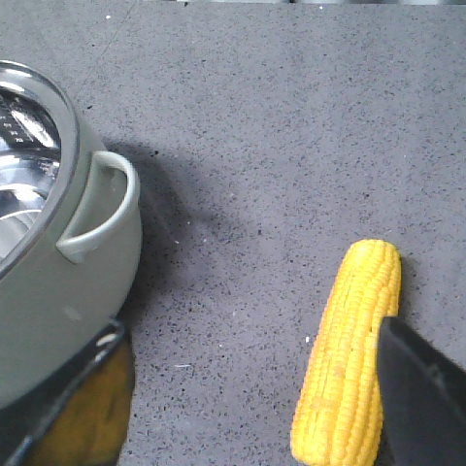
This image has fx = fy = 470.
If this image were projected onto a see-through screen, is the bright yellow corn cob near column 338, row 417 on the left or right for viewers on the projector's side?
right
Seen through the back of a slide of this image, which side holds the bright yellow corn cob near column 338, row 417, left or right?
left
